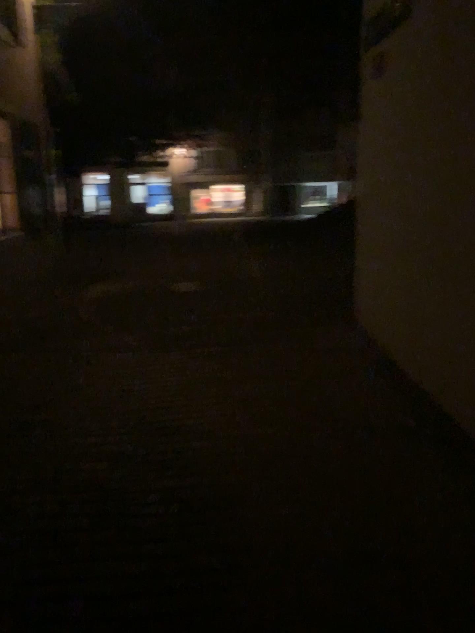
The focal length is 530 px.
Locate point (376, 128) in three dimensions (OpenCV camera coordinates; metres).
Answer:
(1.00, -1.30, 3.81)

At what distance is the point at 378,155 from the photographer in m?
3.81

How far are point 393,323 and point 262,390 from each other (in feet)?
3.30

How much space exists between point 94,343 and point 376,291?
2.52 metres

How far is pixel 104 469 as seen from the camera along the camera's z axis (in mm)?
2816

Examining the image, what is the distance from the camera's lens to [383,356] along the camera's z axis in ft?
13.6

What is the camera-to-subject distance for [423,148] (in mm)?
2953

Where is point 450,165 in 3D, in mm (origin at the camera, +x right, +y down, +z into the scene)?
(1063, -716, 2641)

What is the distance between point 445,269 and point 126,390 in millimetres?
2311

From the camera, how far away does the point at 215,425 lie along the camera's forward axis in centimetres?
327

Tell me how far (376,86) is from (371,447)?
248 cm

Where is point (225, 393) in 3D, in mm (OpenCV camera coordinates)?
(-80, 589, 3738)

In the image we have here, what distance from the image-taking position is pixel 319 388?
3.72 m

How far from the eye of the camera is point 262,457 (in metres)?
2.86

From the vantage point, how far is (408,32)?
122 inches

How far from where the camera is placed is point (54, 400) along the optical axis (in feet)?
12.0
